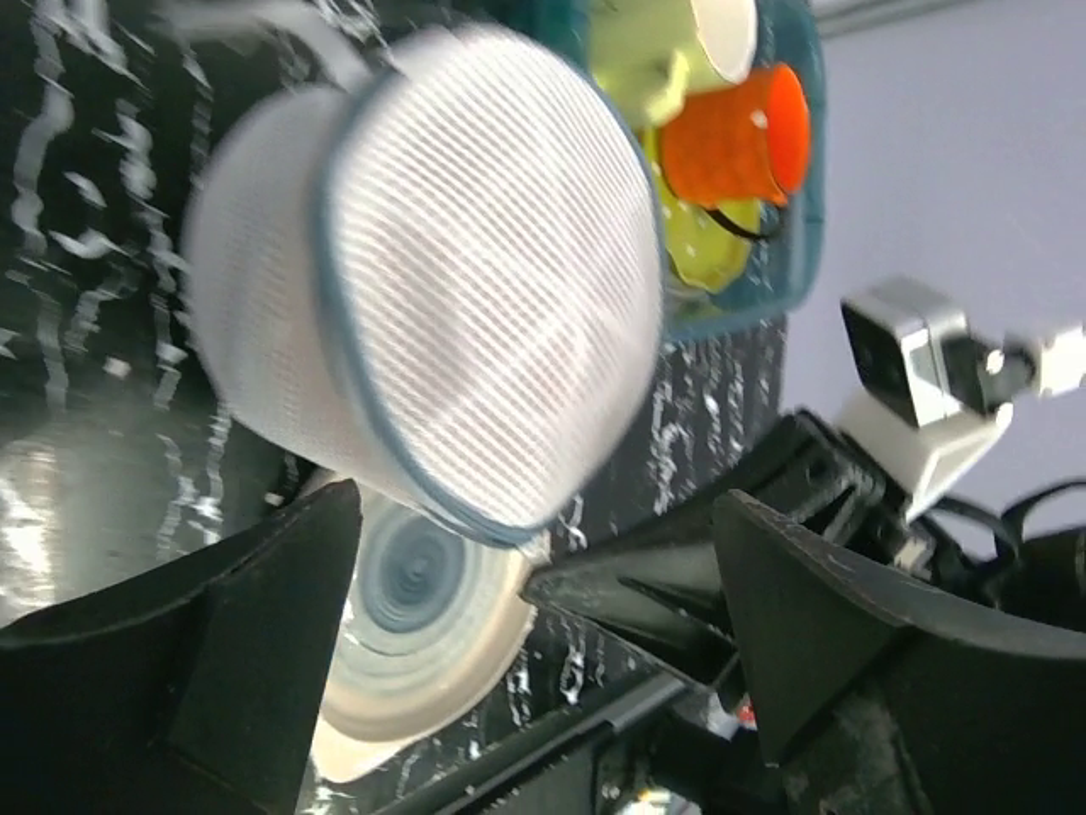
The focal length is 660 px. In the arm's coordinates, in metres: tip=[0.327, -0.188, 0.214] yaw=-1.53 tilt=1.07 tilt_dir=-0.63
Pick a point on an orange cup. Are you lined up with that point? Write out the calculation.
Orange cup: at (737, 143)
Going straight down, the gripper lands at: (368, 461)
Gap right in the image ≈ 0.331 m
Gap up in the image ≈ 0.171 m
Image right, in the arm's axes = (cos(yaw), sin(yaw)) = (cos(-1.53), sin(-1.53)) = (0.041, -0.999)
Image up, in the arm's axes = (-sin(yaw), cos(yaw)) = (0.999, 0.041)
Move = gap right · image right + gap up · image up = 0.331 · (0.041, -0.999) + 0.171 · (0.999, 0.041) = (0.184, -0.324) m
Target = tip + move = (0.327, -0.188) + (0.184, -0.324) = (0.511, -0.512) m
Distance to move = √(0.184² + (-0.324)²) = 0.373 m
Lined up (within 0.02 m)? 0.373 ≥ 0.02, so no
